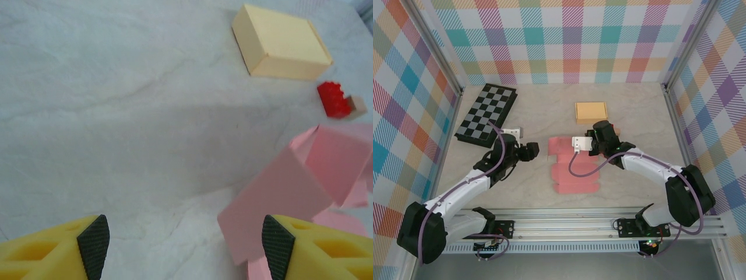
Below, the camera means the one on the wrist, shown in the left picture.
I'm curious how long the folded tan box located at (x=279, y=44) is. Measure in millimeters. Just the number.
172
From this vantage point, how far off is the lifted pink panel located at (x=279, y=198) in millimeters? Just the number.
153
